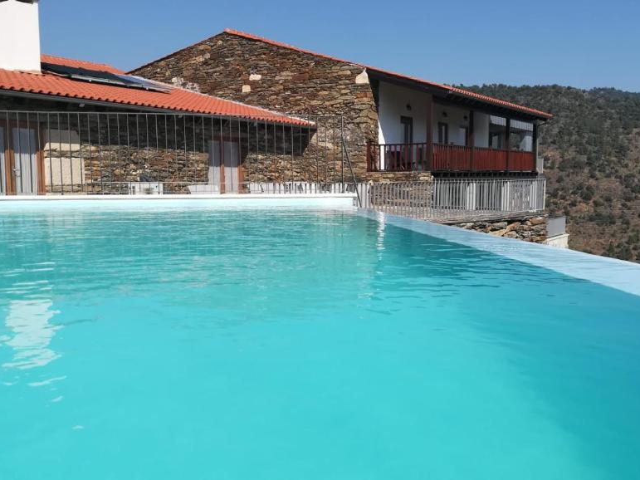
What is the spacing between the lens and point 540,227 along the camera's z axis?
18.6 metres

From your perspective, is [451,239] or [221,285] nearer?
[221,285]

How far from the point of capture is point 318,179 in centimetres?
1921

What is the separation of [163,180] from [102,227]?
859 cm

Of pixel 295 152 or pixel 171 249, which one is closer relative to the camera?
pixel 171 249

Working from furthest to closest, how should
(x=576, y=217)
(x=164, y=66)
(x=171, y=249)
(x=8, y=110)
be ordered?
(x=576, y=217), (x=164, y=66), (x=8, y=110), (x=171, y=249)

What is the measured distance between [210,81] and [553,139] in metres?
44.5

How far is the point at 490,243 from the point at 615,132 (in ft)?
194

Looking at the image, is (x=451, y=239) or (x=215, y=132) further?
(x=215, y=132)

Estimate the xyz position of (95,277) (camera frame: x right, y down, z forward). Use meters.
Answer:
(-1.64, 0.28, 4.62)

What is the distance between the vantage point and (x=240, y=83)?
2120cm

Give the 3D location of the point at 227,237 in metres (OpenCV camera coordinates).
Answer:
(-1.10, -0.03, 7.36)

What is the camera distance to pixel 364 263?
17.3 ft

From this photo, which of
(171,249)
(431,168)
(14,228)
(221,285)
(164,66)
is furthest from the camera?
(164,66)

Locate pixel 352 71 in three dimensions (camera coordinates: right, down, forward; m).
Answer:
(0.99, -5.16, 18.74)

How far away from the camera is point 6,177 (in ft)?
48.4

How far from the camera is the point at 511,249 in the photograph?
614 centimetres

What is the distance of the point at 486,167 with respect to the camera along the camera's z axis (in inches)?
852

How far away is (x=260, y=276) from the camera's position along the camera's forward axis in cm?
465

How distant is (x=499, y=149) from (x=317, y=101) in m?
7.33

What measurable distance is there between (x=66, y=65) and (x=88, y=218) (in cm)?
1201

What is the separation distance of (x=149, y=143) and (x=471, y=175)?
11242 mm

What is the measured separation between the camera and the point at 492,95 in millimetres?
61615
